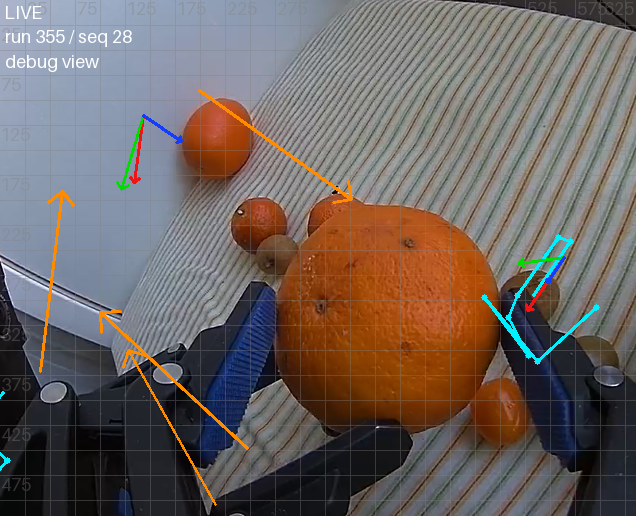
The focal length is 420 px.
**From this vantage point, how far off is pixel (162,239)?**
About 403 millimeters.

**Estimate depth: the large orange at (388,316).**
About 98 millimeters.

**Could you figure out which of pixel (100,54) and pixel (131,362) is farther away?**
Pixel (131,362).

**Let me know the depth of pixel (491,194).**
About 199 millimeters.

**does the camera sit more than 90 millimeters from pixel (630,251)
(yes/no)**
Yes.

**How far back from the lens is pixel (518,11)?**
About 227 millimeters.

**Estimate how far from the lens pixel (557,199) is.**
About 176 millimeters.

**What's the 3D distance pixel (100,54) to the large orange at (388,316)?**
About 339 millimeters.

